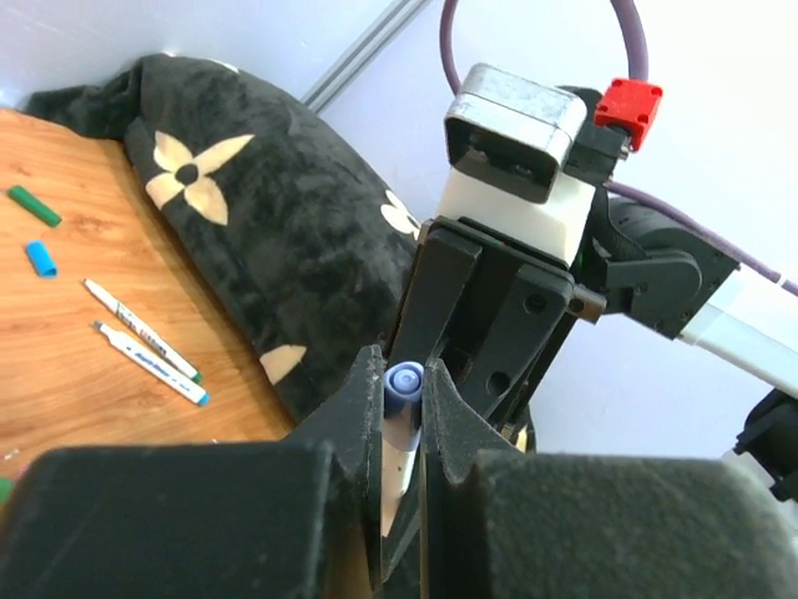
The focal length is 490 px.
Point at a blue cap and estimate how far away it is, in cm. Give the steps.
Location: (41, 258)
Endpoints: (32, 241), (50, 278)
Apparent size = √((50 - 32)² + (278 - 241)²) = 41 px
Physical size ≈ 3.4 cm
Distance = focal length × physical size / apparent size = 490 × 3.4 / 41 = 40.6 cm
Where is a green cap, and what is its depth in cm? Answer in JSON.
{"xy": [34, 206], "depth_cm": 42.2}
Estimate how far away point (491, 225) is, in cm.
19.7
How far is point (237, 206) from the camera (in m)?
0.524
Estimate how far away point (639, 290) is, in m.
0.255
